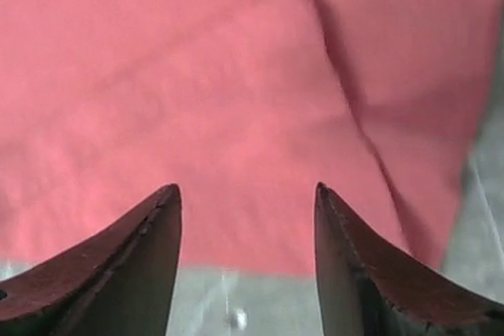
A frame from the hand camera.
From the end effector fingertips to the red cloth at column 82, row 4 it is 10.8cm.
